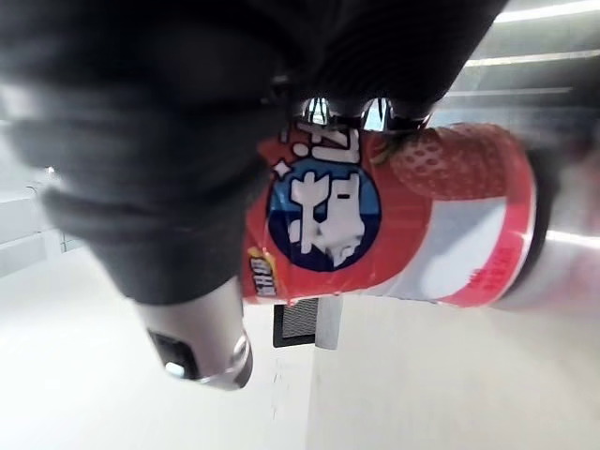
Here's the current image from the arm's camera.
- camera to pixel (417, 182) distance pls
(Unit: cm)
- About 9.0 cm.
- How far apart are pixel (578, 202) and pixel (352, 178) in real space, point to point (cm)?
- About 8.8 cm.
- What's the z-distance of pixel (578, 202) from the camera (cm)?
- About 10.3 cm.
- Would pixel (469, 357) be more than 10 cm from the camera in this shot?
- Yes.
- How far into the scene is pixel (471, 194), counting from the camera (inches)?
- About 3.5 in.
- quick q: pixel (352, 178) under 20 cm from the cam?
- Yes.
